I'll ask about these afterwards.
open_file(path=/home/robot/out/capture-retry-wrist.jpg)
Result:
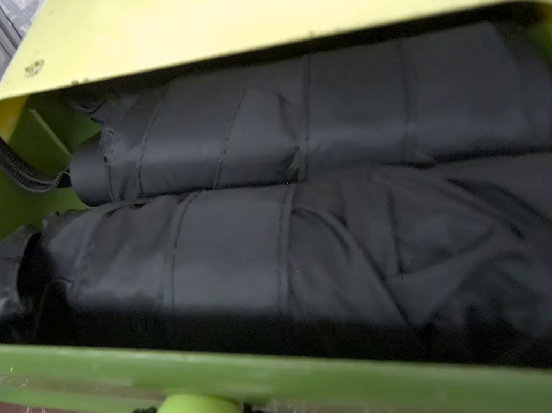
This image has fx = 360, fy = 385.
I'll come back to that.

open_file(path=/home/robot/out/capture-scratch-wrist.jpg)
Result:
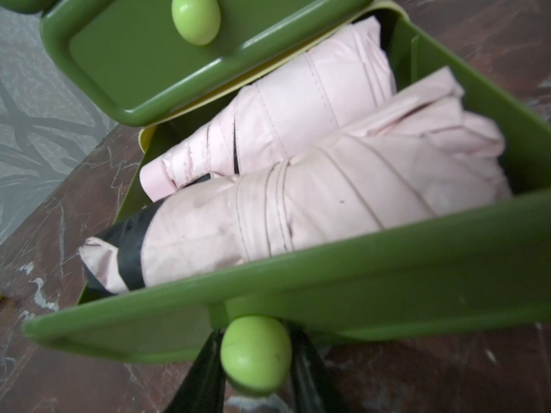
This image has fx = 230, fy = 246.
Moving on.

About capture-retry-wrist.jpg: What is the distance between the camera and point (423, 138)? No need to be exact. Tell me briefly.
The range from the camera to point (423, 138) is 4 inches.
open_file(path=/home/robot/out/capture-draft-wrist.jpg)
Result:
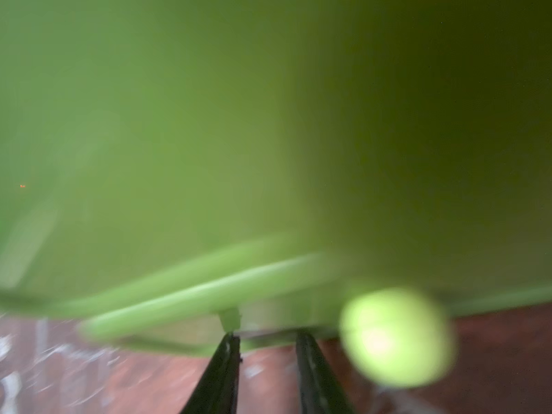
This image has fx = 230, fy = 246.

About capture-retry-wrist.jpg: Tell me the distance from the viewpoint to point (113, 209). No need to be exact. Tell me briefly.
Measured from the camera, point (113, 209) is 4 inches away.
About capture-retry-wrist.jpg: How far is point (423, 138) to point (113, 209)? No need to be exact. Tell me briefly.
Between point (423, 138) and point (113, 209), the distance is 3 inches.
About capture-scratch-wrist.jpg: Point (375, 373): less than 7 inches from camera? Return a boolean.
True
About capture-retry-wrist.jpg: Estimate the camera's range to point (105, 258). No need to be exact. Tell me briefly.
Looking through the camera, point (105, 258) is about 4 inches away.
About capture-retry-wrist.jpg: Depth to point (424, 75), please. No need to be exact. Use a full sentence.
The distance between the camera and point (424, 75) comes out to 4 inches.
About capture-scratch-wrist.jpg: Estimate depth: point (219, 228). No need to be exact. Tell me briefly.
The distance between the lens and point (219, 228) is 3 inches.
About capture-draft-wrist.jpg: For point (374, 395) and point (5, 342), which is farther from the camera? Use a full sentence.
Of point (374, 395) and point (5, 342), the one sitting further away is point (5, 342).
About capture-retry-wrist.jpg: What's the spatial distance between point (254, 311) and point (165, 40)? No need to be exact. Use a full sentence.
Point (165, 40) lies at a distance from point (254, 311) of about 3 inches.
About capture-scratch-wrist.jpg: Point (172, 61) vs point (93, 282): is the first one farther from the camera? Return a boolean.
True
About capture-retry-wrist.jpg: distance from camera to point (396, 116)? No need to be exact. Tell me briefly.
The distance from the camera to point (396, 116) is 4 inches.
